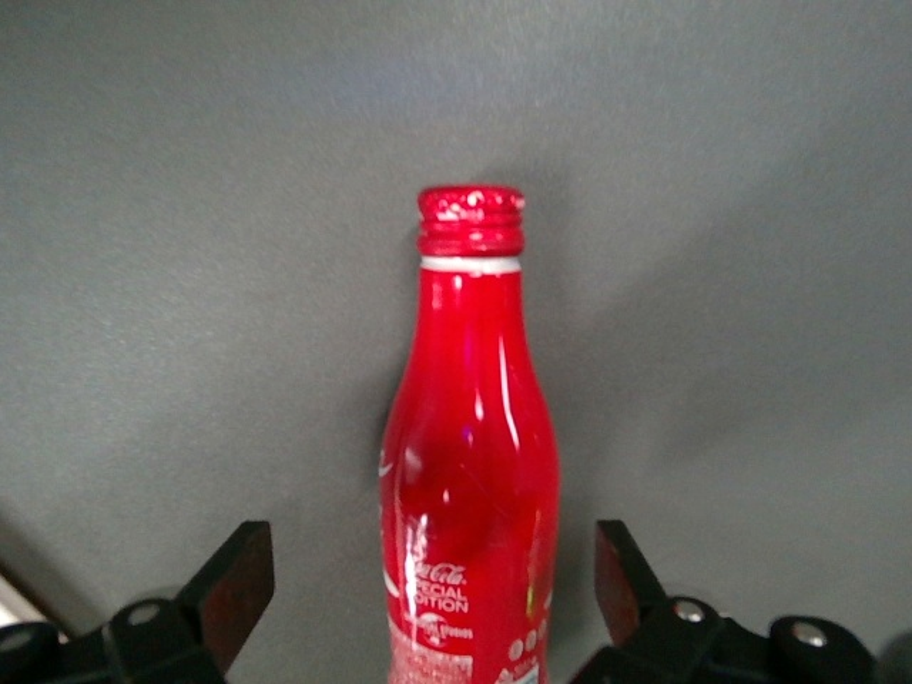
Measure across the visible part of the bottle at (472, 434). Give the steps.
Real size ≈ 4.8 cm
Edge pixels: (385, 434), (553, 434)
Size in pixels = 553 - 385 = 168 px
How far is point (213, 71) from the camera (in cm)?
15.1
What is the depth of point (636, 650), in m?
0.081
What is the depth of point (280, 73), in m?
0.152
